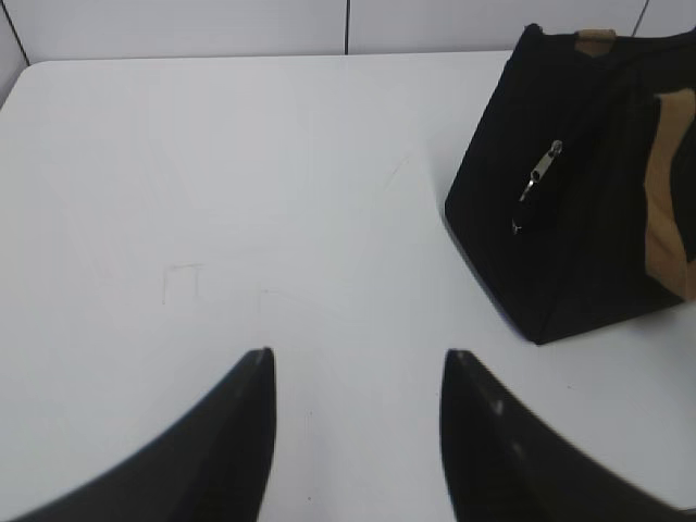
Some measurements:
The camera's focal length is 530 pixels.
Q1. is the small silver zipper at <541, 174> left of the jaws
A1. nope

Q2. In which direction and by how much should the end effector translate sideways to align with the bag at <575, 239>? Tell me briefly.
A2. 0.140 meters right.

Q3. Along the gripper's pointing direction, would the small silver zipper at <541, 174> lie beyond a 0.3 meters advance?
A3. nope

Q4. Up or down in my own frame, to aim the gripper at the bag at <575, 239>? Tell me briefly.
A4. The gripper should go down.

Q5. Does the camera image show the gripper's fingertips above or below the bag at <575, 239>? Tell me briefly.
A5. The gripper's fingertips appear below the bag at <575, 239> in the camera image.

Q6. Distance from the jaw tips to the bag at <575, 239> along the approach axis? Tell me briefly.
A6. I'd say 0.221 meters.

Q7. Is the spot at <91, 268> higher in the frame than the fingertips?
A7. Yep.

